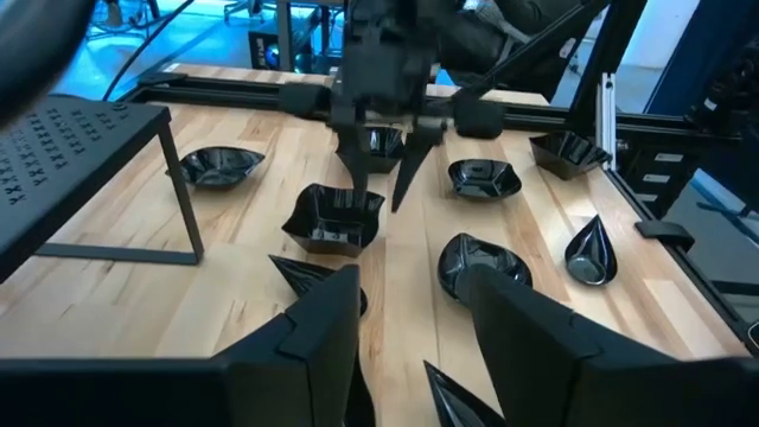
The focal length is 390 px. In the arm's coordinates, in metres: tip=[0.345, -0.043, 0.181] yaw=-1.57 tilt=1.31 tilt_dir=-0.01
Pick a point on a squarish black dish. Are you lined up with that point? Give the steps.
Squarish black dish: pixel (333, 223)
Going straight down, the gripper lands: below the image
Error right in the image ≈ -0.057 m
Error up in the image ≈ 0.248 m
Image right, in the arm's axes = (cos(yaw), sin(yaw)) = (cos(-1.57), sin(-1.57)) = (0.001, -1.000)
Image up, in the arm's axes = (-sin(yaw), cos(yaw)) = (1.000, 0.001)
Move = error right · image right + error up · image up = -0.057 · (0.001, -1.000) + 0.248 · (1.000, 0.001) = (0.248, 0.057) m
New position = tip + move = (0.345, -0.043) + (0.248, 0.057) = (0.593, 0.014) m
Distance to move = √(0.248² + 0.057²) = 0.254 m
Lined up (within 0.02 m)? 0.254 ≥ 0.02, so no
